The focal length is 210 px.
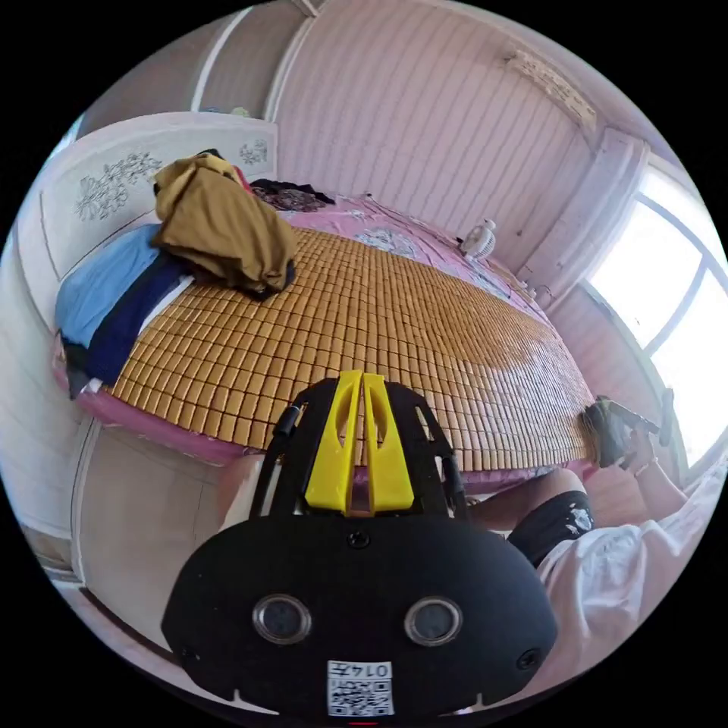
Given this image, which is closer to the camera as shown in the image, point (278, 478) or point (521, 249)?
point (278, 478)

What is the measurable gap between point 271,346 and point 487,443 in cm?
49.4

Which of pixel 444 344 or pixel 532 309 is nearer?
pixel 444 344

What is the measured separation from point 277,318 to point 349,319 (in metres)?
0.165

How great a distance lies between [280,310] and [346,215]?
100.7 cm

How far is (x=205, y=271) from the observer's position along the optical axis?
15.21 inches

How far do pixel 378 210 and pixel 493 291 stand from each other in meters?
1.061

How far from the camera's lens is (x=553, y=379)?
71.7cm

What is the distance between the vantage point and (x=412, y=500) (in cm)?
6.0

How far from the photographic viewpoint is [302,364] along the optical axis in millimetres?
380

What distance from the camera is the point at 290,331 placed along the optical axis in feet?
1.362

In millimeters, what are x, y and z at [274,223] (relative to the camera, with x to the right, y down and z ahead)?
(-232, -374, 431)

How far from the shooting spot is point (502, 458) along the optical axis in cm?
40.0

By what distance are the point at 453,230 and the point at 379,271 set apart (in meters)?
1.722

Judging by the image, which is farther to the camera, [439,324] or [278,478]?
[439,324]

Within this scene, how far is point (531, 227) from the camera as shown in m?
1.555

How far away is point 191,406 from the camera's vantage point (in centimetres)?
26.8

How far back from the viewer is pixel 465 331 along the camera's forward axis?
0.660m

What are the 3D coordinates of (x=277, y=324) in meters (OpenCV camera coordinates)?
(-0.184, -0.099, 0.416)

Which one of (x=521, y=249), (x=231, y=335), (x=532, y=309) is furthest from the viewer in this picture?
(x=521, y=249)

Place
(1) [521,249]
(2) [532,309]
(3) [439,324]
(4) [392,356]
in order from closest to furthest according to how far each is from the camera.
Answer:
(4) [392,356] → (3) [439,324] → (2) [532,309] → (1) [521,249]

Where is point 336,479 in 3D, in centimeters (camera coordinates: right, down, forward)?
(-1.0, 3.6, 6.6)

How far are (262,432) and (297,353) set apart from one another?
16.1 centimetres
